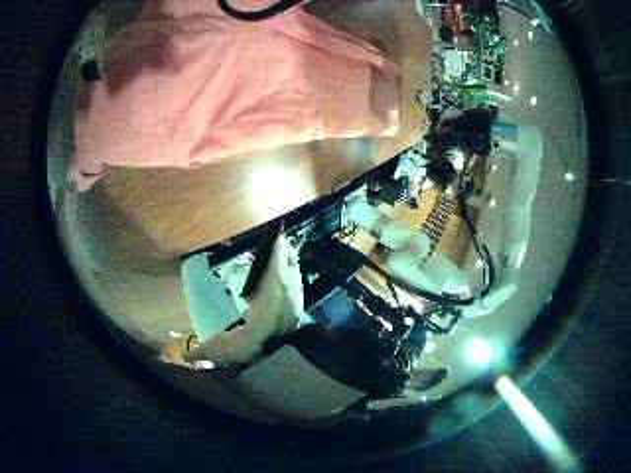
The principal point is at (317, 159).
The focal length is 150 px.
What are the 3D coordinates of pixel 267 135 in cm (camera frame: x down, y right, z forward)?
(-3.0, -6.1, 17.4)

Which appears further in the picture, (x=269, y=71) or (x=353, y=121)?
(x=353, y=121)

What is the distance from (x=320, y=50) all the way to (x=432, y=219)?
6.21m

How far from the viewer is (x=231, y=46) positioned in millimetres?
126

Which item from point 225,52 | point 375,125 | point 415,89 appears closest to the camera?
point 225,52

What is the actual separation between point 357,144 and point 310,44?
0.25 metres

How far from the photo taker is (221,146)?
5.92 inches

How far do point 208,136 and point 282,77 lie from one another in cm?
12.2

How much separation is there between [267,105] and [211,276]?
3.824 feet

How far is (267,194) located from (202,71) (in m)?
0.21

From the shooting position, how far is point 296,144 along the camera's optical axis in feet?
0.83

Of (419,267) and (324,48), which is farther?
(419,267)

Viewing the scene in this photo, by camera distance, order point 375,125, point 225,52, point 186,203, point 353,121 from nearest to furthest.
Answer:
1. point 225,52
2. point 186,203
3. point 353,121
4. point 375,125

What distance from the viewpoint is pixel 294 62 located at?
187mm

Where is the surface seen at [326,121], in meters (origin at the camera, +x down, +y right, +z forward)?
(-0.062, 0.014, 0.238)

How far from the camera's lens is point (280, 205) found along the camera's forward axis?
0.913 feet

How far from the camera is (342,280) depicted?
0.36 meters

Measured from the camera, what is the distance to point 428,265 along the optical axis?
321mm

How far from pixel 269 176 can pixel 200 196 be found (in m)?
0.11

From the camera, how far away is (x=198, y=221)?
0.18 m

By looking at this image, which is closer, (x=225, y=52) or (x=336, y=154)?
(x=225, y=52)

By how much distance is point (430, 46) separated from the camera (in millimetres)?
497

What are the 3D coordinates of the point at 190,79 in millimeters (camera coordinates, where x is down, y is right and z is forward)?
(-85, -135, 113)
